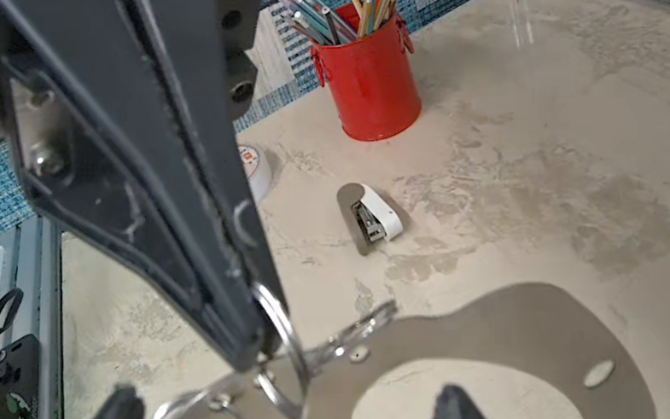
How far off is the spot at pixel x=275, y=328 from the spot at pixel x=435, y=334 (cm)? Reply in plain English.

The vector from the spot at pixel x=435, y=334 to the spot at pixel x=275, y=328 has a length of 34.9 centimetres.

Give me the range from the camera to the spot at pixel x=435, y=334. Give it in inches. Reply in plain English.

Measured from the camera, the spot at pixel x=435, y=334 is 17.6 inches away.

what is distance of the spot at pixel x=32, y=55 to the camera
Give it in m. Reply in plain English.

The z-distance from the camera to the spot at pixel x=32, y=55 is 0.116 metres.

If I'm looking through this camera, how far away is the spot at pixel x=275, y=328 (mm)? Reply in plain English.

The range from the camera to the spot at pixel x=275, y=328 is 112 millimetres.

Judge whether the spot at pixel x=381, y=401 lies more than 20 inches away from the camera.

no

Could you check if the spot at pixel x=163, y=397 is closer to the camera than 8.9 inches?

no

